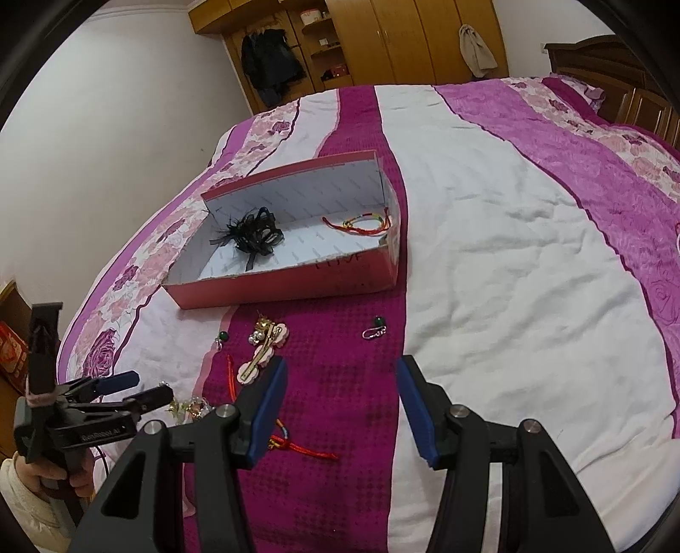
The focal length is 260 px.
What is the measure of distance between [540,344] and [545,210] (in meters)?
0.21

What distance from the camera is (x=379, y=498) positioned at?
121 millimetres

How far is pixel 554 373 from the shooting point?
0.13 meters

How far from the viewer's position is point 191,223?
1.599ft

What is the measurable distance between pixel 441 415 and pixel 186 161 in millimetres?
2498

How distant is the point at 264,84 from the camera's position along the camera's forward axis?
2.19m

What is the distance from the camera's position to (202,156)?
1934mm

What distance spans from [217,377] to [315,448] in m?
0.12

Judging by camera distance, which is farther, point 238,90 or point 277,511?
point 238,90

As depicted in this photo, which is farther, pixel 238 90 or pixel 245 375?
pixel 238 90

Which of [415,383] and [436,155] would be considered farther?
[436,155]

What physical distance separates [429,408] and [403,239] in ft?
0.73

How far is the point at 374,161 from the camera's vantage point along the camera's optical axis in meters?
0.28

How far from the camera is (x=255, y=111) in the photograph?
8.487 feet

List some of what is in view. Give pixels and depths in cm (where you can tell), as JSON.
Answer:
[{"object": "red box", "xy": [289, 287], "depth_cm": 23.5}, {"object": "wooden wardrobe", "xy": [382, 38]}, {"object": "wooden headboard", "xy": [628, 76]}, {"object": "pink flower hair clip", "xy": [261, 355], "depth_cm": 21.3}, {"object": "black hair clip", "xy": [252, 232], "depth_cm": 30.6}, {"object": "red cord bracelet", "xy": [361, 225]}]

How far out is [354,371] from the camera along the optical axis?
0.608ft

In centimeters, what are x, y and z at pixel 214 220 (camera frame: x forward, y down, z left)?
(36.3, -11.7, 19.6)

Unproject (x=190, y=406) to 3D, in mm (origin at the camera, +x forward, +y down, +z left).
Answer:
(200, 104, 141)
